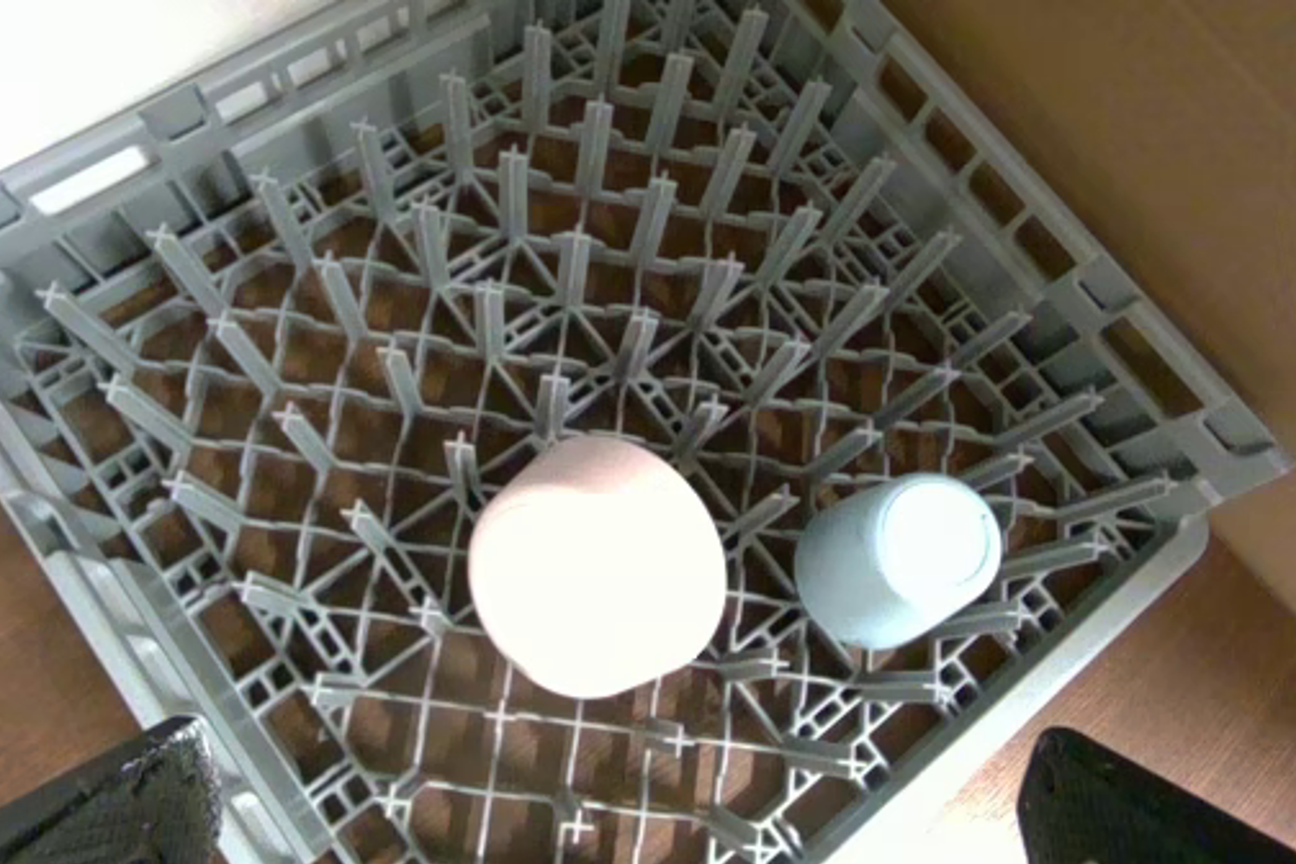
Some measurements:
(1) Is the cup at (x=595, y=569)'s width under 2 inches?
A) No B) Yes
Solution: A
